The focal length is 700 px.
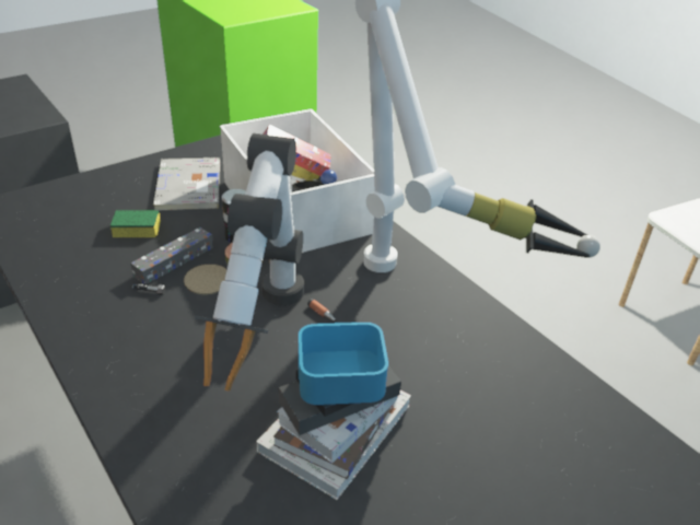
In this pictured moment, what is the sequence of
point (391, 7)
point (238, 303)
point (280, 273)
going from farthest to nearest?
point (280, 273) → point (391, 7) → point (238, 303)

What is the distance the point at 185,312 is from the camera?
1.500 m

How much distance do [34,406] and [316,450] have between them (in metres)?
1.673

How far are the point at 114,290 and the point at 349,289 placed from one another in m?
0.520

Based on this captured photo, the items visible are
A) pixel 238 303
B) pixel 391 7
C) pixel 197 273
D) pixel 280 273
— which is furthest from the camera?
pixel 197 273

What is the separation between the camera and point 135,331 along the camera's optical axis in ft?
4.743

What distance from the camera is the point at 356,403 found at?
1.174 m

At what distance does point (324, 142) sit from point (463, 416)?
0.889 meters

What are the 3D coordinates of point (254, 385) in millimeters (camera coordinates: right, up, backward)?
(-183, -236, -1342)

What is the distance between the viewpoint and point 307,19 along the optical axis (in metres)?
2.559

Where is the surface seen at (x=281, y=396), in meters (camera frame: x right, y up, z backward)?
(-0.115, -0.225, -1.179)

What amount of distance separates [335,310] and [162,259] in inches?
16.07

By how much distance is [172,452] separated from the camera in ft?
3.980

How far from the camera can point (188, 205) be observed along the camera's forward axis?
71.19 inches

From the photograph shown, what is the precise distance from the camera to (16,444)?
232.3cm

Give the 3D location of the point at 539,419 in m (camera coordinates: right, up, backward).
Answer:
(0.353, -0.292, -1.305)

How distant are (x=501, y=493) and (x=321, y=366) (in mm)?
369

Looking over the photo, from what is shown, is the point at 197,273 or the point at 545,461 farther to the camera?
the point at 197,273

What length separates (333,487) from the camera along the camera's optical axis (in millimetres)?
1143

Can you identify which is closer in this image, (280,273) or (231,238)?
(280,273)

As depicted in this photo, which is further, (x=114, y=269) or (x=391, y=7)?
(x=114, y=269)

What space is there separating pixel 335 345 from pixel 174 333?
1.354ft

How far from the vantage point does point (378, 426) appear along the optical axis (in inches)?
48.47
